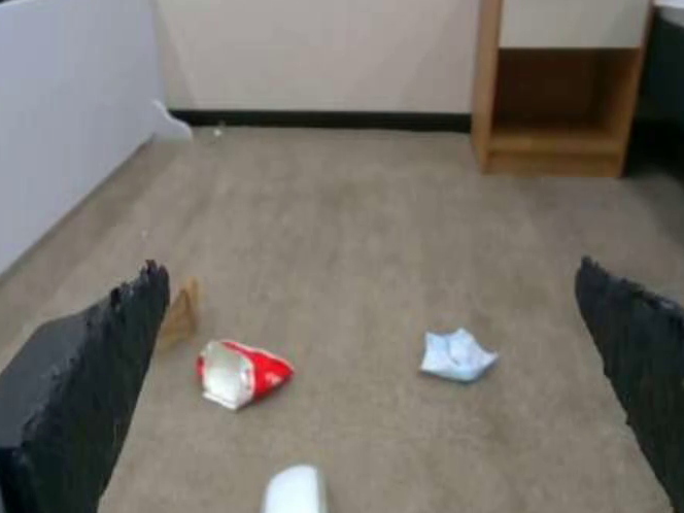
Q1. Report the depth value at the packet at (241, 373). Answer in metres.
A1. In this image, the depth of the packet at (241, 373) is roughly 0.822 m.

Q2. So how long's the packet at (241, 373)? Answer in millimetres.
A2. The longest measurement of the packet at (241, 373) is around 144 mm.

